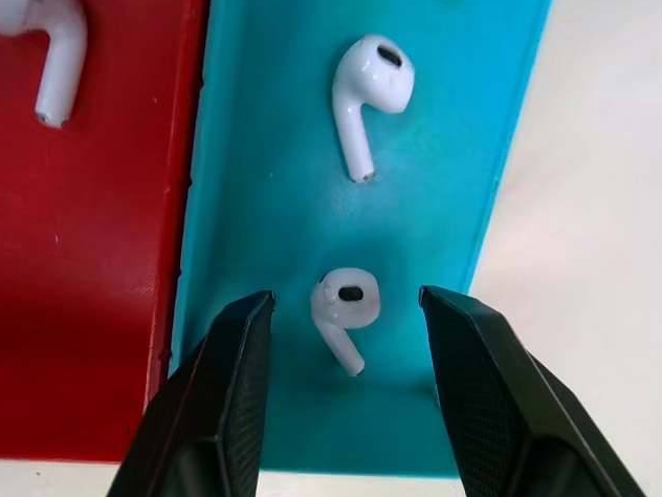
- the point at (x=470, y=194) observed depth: 13 cm
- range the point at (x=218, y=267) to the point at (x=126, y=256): 3 cm
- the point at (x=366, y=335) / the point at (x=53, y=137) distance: 11 cm
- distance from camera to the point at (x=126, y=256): 12 cm
